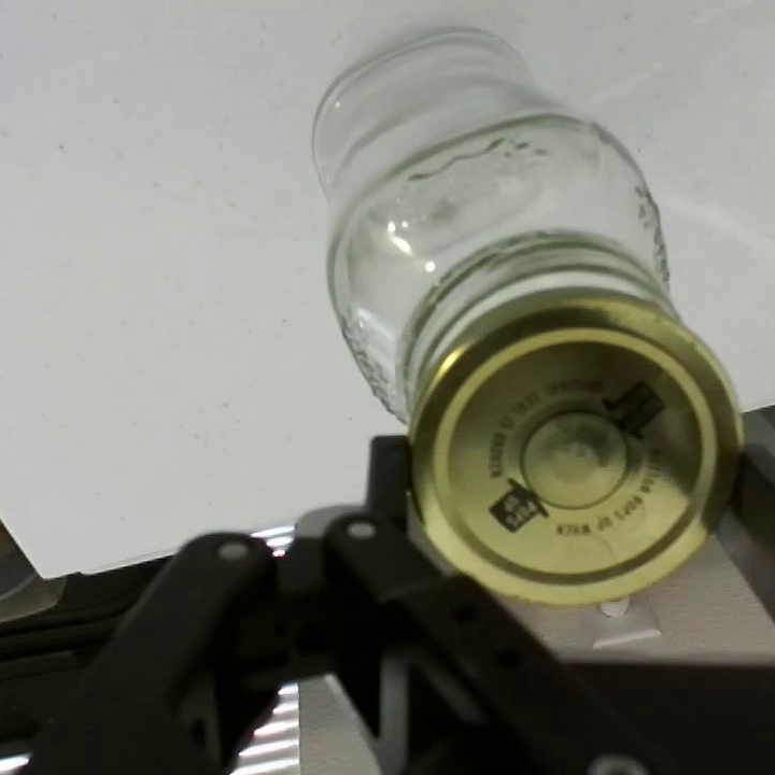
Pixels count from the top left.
A gripper closing on the lid needs an opening of about 6.3 cm.
The depth of the lid is 15.5 cm.
